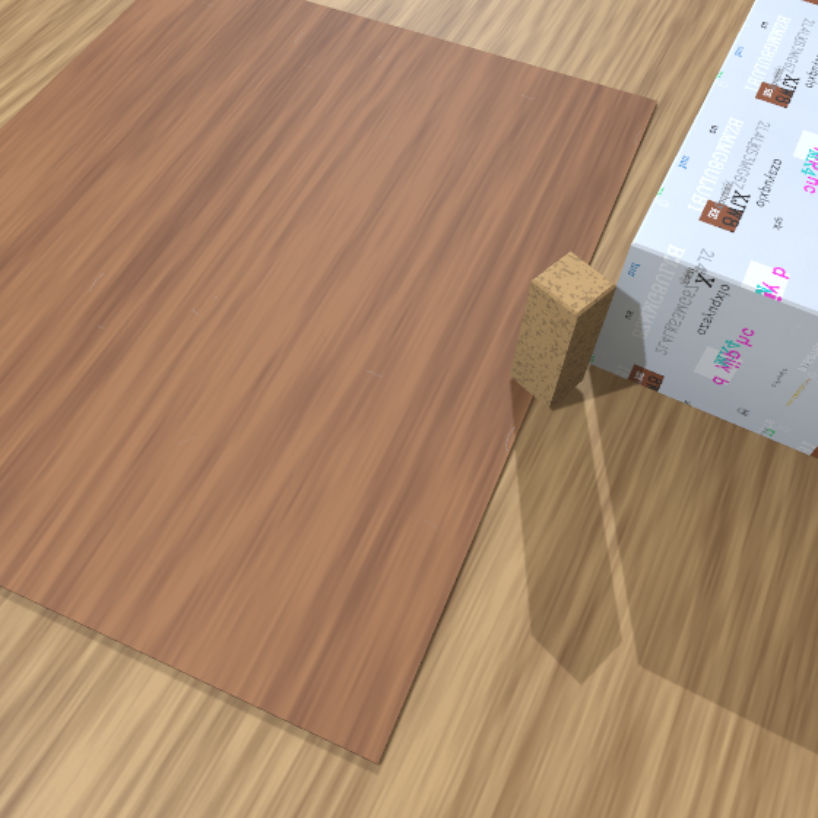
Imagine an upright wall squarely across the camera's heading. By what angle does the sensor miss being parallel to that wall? 58 degrees
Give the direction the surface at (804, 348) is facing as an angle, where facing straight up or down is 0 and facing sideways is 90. 90 degrees
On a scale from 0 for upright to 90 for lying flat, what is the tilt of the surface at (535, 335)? 0 degrees
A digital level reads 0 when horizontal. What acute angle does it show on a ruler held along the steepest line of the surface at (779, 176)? 0 degrees
